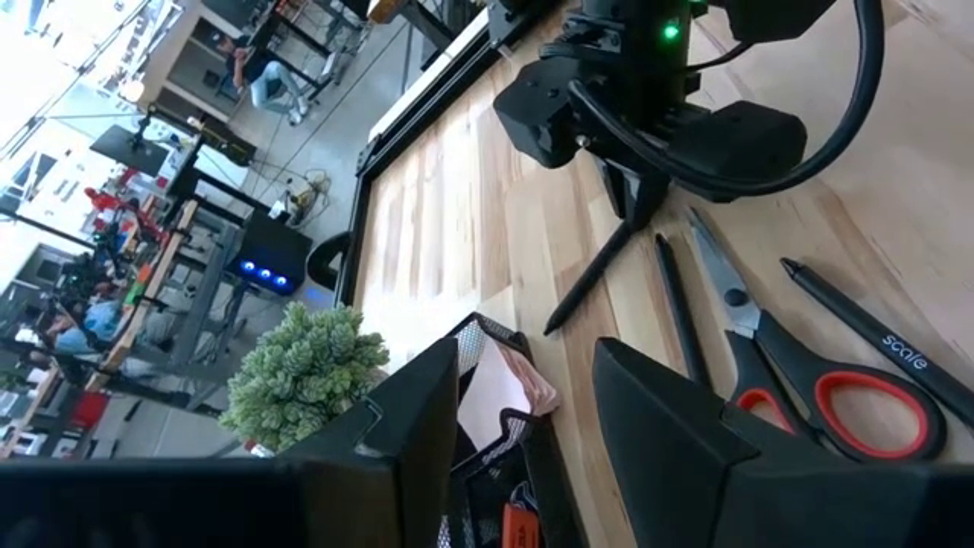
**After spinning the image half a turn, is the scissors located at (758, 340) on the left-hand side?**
Yes

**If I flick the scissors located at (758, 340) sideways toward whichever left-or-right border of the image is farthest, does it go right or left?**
Left

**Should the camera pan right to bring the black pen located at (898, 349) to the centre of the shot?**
Yes

